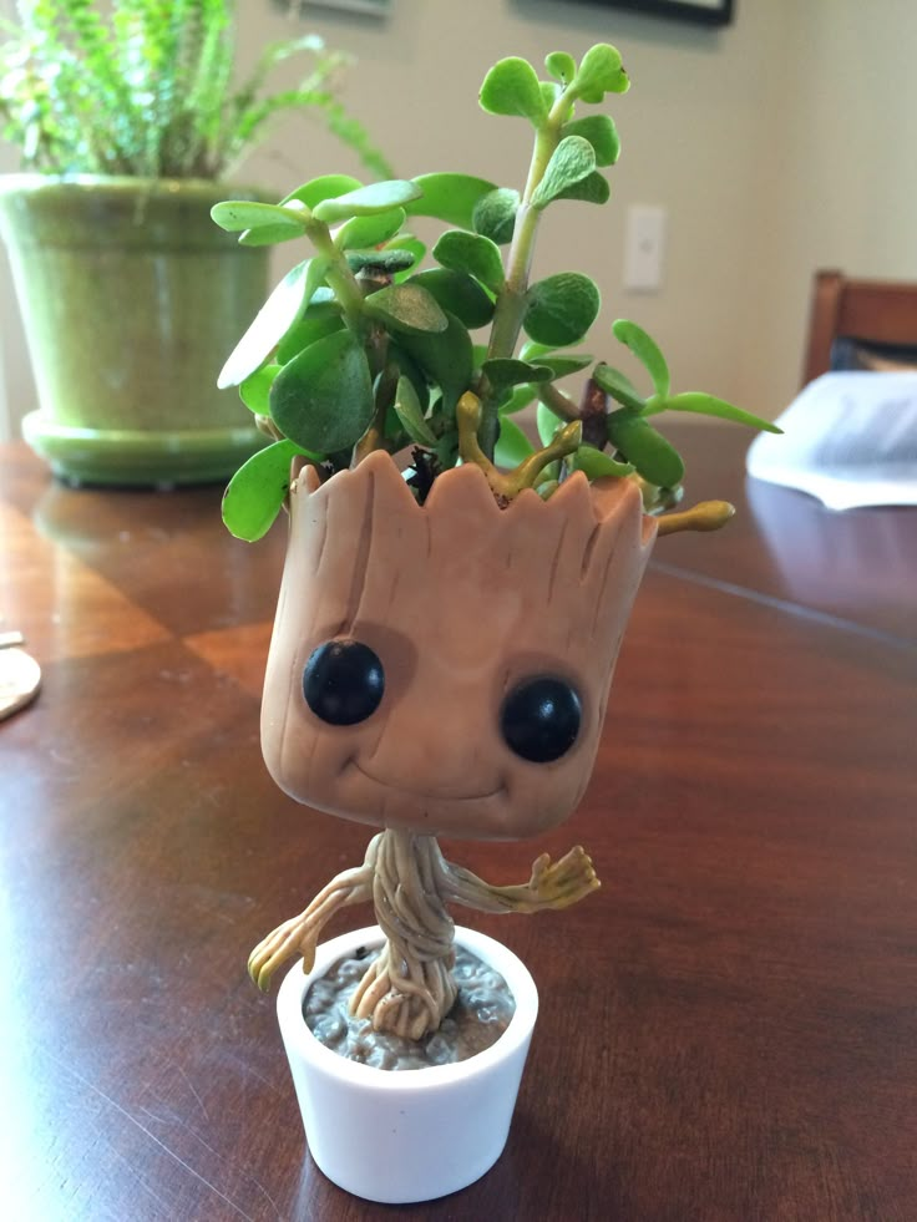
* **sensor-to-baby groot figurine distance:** 22.4 centimetres
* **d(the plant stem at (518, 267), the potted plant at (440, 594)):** 4.7 centimetres
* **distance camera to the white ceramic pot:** 23.2 centimetres
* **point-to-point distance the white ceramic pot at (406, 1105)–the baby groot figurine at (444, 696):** 5.7 centimetres
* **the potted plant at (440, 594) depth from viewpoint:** 22.5 centimetres
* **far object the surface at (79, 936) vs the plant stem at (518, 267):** the surface at (79, 936)
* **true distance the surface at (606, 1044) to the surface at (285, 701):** 8.1 centimetres
